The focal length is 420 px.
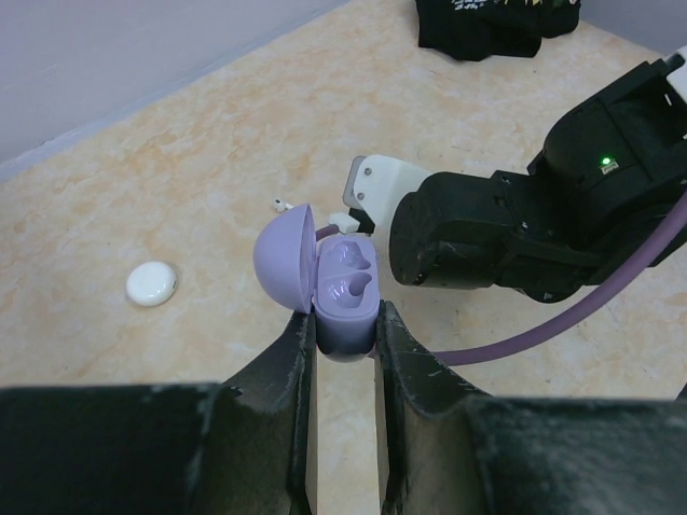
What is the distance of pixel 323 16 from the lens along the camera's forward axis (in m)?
0.716

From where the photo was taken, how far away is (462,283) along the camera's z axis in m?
0.249

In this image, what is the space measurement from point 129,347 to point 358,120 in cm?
39.3

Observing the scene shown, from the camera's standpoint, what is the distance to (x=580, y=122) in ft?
0.705

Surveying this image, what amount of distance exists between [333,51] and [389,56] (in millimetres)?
89

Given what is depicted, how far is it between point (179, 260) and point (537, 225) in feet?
1.222

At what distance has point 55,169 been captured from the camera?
1.794 feet

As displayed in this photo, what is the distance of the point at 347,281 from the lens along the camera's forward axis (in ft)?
0.442

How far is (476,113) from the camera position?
57.0cm

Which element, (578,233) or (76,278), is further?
(76,278)

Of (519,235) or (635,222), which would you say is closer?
(635,222)

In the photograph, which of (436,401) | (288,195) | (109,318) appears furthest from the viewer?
(288,195)

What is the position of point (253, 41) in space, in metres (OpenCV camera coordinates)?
(-0.143, -0.345, 0.671)

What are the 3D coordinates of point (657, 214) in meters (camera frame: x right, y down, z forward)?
(0.143, -0.019, 0.188)

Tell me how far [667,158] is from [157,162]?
0.535 m

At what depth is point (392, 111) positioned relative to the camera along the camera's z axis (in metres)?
0.580

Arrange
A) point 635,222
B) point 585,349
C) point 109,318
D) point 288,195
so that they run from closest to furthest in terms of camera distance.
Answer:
point 635,222 → point 585,349 → point 109,318 → point 288,195

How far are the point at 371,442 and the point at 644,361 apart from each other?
264mm

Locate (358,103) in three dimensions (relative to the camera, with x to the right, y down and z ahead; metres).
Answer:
(0.021, -0.216, 0.591)

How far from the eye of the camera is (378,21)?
27.59 inches

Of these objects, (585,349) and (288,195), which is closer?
(585,349)

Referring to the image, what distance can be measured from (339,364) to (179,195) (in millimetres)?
289

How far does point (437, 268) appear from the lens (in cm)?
23.4
